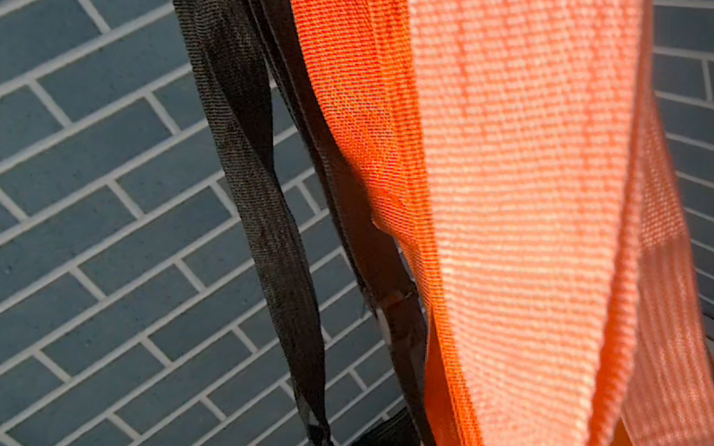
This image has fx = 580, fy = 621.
Operator: How far back from the lens is point (191, 37)?
1) 141.7 cm
2) 67.0 cm
3) 15.0 cm
4) 31.7 cm
Robot: 4) 31.7 cm
Operator: What's the depth to point (86, 169)?
1) 56.4 cm
2) 144.1 cm
3) 35.3 cm
4) 90.2 cm
Robot: 1) 56.4 cm
Operator: Depth check: which is nearer the camera, point (524, 86) or point (45, 277)?
1) point (45, 277)
2) point (524, 86)
Robot: 2) point (524, 86)
Operator: Okay, how far behind point (336, 69) does point (207, 158) sit?
1) 35.1 cm
2) 59.0 cm
3) 20.9 cm
4) 99.0 cm
Robot: 1) 35.1 cm
Operator: Quick one: depth of point (545, 16)?
1) 4.2 cm
2) 13.2 cm
3) 7.4 cm
Robot: 3) 7.4 cm
Operator: Between point (207, 158) and point (545, 16), what's the distance?
1) 53.4 cm
2) 35.7 cm
3) 79.8 cm
4) 23.9 cm
Robot: 1) 53.4 cm
Operator: Judging from the image, how far is point (336, 69) from point (45, 277)?
1) 42.6 cm
2) 25.1 cm
3) 8.7 cm
4) 14.8 cm
Robot: 1) 42.6 cm
Operator: Point (191, 37) is how far from point (86, 169)?
1) 28.3 cm
2) 13.2 cm
Robot: 1) 28.3 cm
